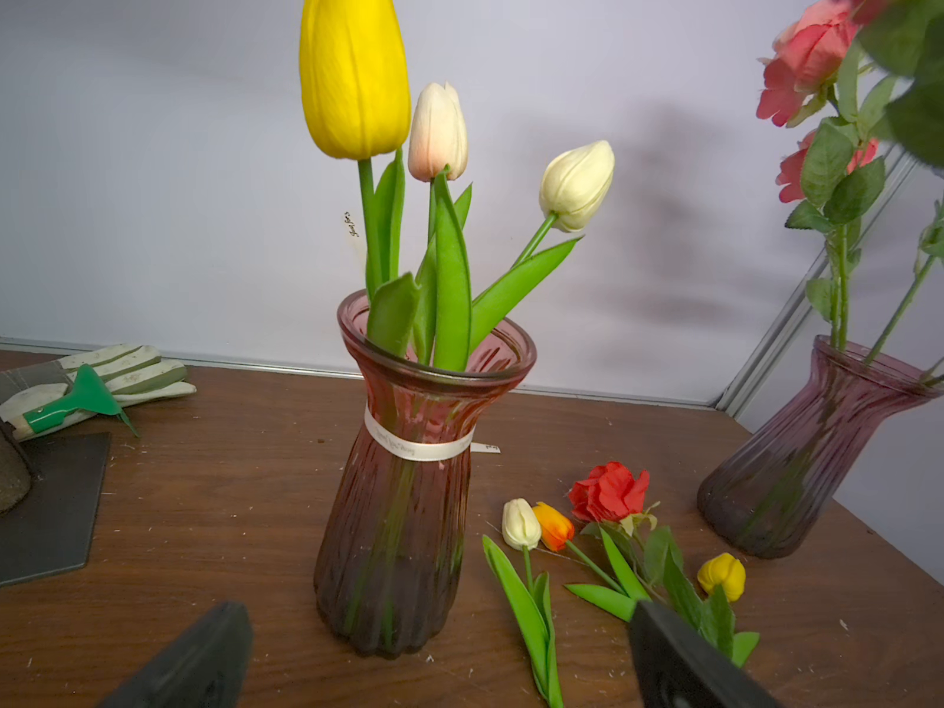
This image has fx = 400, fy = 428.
**Question:** If I put my fingers on the left side of the yellow tulip at x=353, y=60, from the camera's view, are they between the yellow tulip at x=353, y=60 and the orange tulip at x=558, y=532?
**Answer:** no

**Question:** Which has fewer pixel columns between it and the image's left edge: the yellow tulip at x=353, y=60 or the orange tulip at x=558, y=532?
**Answer:** the yellow tulip

**Question:** If I tell someone to run a cable straight from the camera to one object, which needs more cable, the orange tulip at x=558, y=532 or the cream tulip at x=577, y=175?
**Answer:** the orange tulip

**Question:** If depth is the z coordinate along the optical axis, pointing away from the lens, is the depth of the cream tulip at x=577, y=175 higher than that of the orange tulip at x=558, y=532?
**Answer:** no

**Question:** Turn the image upside down: which of the cream tulip at x=577, y=175 or the orange tulip at x=558, y=532 would now appear lower?
**Answer:** the cream tulip

